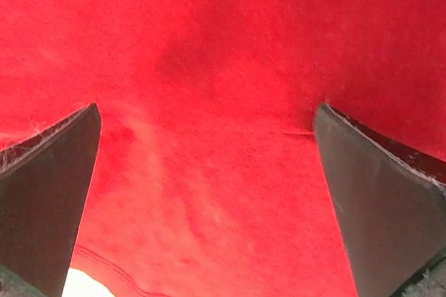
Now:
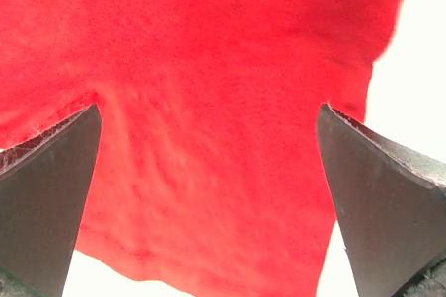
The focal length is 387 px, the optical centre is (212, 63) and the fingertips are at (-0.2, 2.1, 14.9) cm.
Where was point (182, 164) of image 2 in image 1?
[217, 222]
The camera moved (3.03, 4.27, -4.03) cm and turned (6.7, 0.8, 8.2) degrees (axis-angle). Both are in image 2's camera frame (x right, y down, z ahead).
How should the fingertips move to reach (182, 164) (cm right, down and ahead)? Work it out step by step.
In image 1: (217, 222)
Lens distortion: small
Corrected for the turn = (217, 222) rotated by (-6.7, -0.8, -8.2) degrees = (239, 275)
Parallax in y = 275 - 164 = 111 px
Pixels from centre = 275 - 63 = 212 px
Depth = (focal length * move down - pixels from centre * move ahead) / parallax = (387 * 4.27 - 212 * (-4.03)) / 111 = (1652.49 - (-854.36)) / 111 = 2506.85 / 111 = 22.6 cm
Right of the camera = (x - centre x) * depth / focal length = (182 - 212) * 22.6 / 387 = -1.8 cm
Down from the camera = (y - centre y) * depth / focal length = (164 - 63) * 22.6 / 387 = 5.9 cm
From the fingertips = (right, down, depth) - fingertips = (-1.8, 5.9, 22.6) - (-0.2, 2.1, 14.9) = (-1.6, 3.8, 7.7) cm
Between the fingers? no
